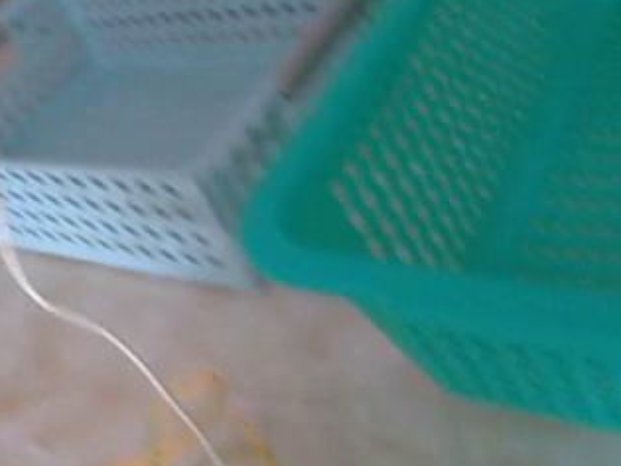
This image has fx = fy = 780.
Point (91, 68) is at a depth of 596 mm.
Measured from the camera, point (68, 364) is 374 mm away.
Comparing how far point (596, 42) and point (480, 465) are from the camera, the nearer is point (480, 465).
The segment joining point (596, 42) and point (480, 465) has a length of 247 mm.
